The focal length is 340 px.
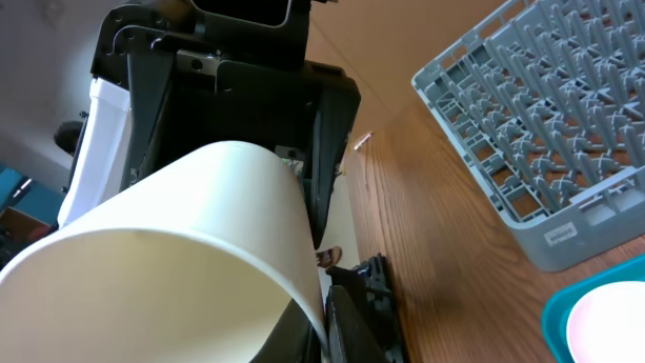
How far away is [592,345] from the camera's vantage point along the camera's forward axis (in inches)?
13.63

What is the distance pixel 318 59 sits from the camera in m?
0.819

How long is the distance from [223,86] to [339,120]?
0.201ft

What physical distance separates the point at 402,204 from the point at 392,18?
42.5 centimetres

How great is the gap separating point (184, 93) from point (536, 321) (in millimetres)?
476

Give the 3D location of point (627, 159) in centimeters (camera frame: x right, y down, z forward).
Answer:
(40.7, -3.0, 45.2)

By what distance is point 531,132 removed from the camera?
0.568 meters

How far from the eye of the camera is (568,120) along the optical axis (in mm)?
541

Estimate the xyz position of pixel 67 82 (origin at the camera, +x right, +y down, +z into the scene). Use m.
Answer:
(-2.065, -0.802, 2.723)

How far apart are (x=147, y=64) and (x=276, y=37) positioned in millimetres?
60

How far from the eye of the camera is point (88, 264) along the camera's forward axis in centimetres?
8.7

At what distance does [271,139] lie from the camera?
0.189 metres

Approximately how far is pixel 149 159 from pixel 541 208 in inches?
20.43

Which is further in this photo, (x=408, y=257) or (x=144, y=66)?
(x=408, y=257)

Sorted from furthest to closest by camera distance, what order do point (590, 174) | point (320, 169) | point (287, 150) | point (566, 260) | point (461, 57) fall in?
point (461, 57) → point (590, 174) → point (566, 260) → point (287, 150) → point (320, 169)

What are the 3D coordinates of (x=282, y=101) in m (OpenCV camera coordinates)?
(-0.020, -0.041, 0.175)

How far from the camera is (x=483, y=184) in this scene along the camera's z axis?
0.471 meters

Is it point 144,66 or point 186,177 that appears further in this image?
point 144,66

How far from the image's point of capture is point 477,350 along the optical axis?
45.2cm

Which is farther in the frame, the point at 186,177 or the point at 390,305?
the point at 390,305

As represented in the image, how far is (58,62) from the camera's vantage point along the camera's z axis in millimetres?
2628

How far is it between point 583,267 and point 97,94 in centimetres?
54.9

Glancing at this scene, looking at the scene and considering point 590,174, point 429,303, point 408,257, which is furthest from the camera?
point 408,257
